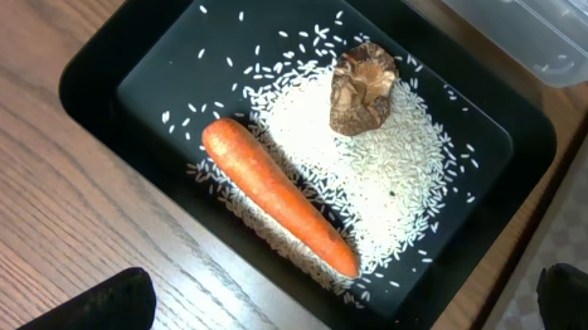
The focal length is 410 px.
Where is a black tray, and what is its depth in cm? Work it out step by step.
Pixel: (136, 74)
Edge pixels: (217, 235), (403, 3)
Apparent size = sqrt((403 - 217)^2 + (235 - 3)^2) = 297 px
True size: about 19.4 cm
Depth = focal length * true size / apparent size = 410 * 19.4 / 297 = 26.8 cm
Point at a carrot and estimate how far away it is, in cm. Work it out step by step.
Pixel: (237, 153)
Edge pixels: (212, 124), (343, 275)
Apparent size = sqrt((343 - 212)^2 + (275 - 124)^2) = 200 px
True size: about 12.9 cm
Depth = focal length * true size / apparent size = 410 * 12.9 / 200 = 26.4 cm
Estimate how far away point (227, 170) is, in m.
0.257
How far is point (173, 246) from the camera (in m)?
0.277
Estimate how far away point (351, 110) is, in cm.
26.6
